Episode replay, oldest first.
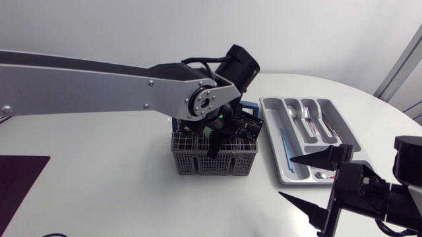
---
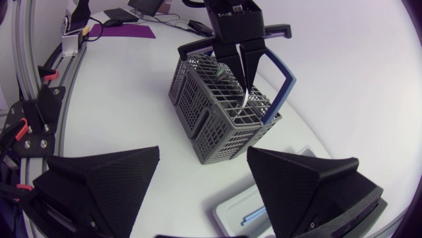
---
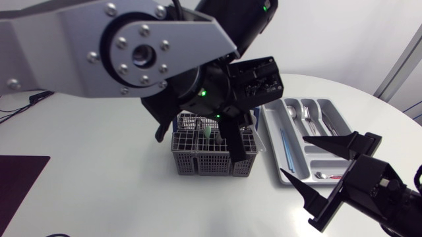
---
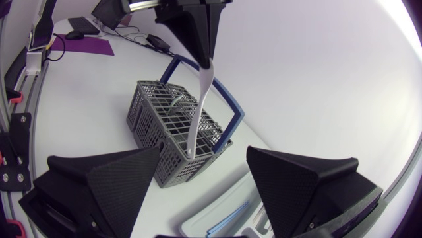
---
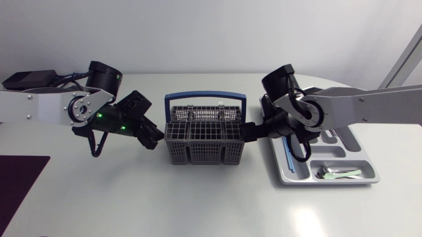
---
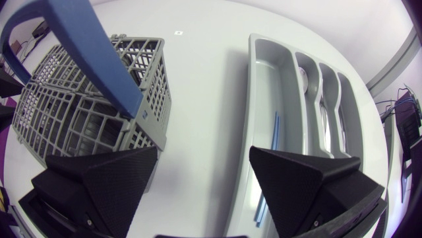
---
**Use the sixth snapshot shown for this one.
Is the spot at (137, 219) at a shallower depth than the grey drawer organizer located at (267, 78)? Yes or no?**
Yes

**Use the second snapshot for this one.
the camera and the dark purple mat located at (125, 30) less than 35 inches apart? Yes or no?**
Yes

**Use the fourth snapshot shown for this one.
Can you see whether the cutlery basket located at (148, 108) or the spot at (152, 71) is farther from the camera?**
The spot at (152, 71)

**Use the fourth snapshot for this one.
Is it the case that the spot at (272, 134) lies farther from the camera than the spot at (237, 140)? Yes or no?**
Yes

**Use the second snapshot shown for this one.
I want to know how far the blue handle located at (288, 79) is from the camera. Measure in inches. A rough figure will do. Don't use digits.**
Seven inches

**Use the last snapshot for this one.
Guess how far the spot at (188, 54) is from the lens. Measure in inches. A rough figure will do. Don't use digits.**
Eleven inches

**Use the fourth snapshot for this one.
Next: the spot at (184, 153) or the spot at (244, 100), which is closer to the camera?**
The spot at (184, 153)

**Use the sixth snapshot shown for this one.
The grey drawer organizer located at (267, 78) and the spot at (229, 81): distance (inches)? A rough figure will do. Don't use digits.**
Three inches

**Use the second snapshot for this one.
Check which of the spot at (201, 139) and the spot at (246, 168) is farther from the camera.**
The spot at (246, 168)

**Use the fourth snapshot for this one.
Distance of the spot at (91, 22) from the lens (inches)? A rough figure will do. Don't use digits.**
Thirty-two inches

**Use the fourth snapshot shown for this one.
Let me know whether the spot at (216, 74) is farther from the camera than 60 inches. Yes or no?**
No

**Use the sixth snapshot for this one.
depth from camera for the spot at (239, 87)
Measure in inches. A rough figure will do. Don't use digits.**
Ten inches

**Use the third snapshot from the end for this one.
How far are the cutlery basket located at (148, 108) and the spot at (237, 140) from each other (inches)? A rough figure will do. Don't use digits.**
Seventeen inches

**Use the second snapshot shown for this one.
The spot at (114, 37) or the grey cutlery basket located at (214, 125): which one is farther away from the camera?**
The spot at (114, 37)

